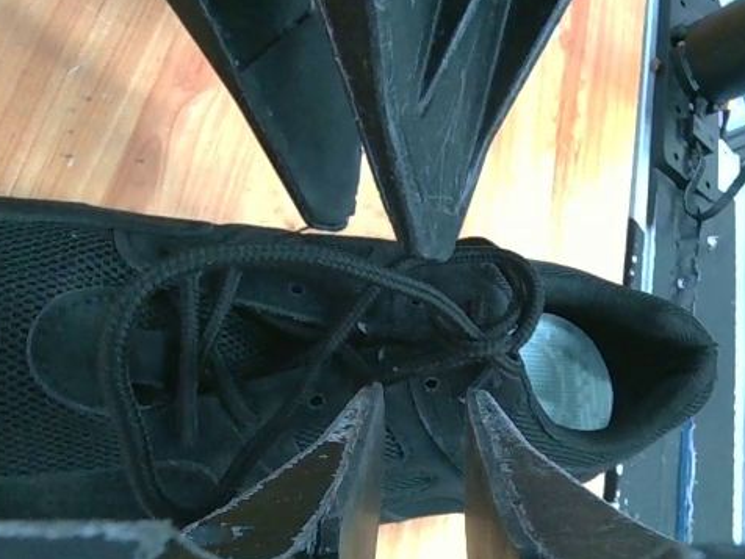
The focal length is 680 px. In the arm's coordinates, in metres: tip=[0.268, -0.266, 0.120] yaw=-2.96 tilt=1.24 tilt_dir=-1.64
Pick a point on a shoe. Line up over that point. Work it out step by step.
Shoe: pixel (38, 359)
Going straight down, the gripper lands at: (233, 440)
Offset right in the image ≈ -0.072 m
Offset up in the image ≈ 0.006 m
Image right, in the arm's axes = (cos(yaw), sin(yaw)) = (cos(-2.96), sin(-2.96)) = (-0.984, -0.181)
Image up, in the arm's axes = (-sin(yaw), cos(yaw)) = (0.181, -0.984)
Move = offset right × image right + offset up × image up = -0.072 × (-0.984, -0.181) + 0.006 × (0.181, -0.984) = (0.072, 0.007) m
Target = tip + move = (0.268, -0.266) + (0.072, 0.007) = (0.340, -0.259) m
Length of the move = √(0.072² + 0.007²) = 0.072 m
Lined up already (within 0.02 m)? 0.072 ≥ 0.02, so no
